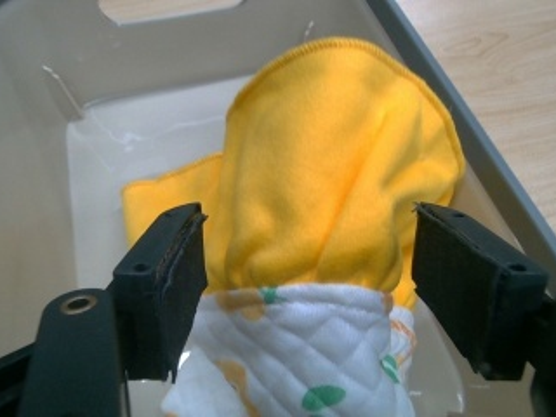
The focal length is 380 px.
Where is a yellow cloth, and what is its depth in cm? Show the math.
Pixel: (341, 150)
Edge pixels: (285, 284), (304, 44)
Apparent span = sqrt((304 - 285)^2 + (284 - 44)^2) = 241 px
Physical span ≈ 7.5 cm
Distance = focal length * physical span / apparent span = 380 * 7.5 / 241 = 11.8 cm
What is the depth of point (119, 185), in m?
0.23
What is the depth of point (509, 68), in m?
0.29
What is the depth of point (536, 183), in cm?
24.5
